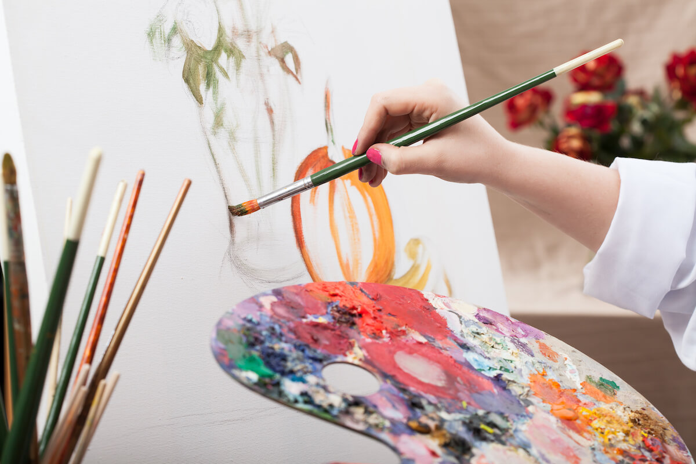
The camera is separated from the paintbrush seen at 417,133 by 550 mm.
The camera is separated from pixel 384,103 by 565 mm.
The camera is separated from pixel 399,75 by 693 mm.
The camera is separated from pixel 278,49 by 613 mm.
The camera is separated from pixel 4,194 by 363 mm.
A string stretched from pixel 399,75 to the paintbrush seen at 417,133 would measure 159 mm.
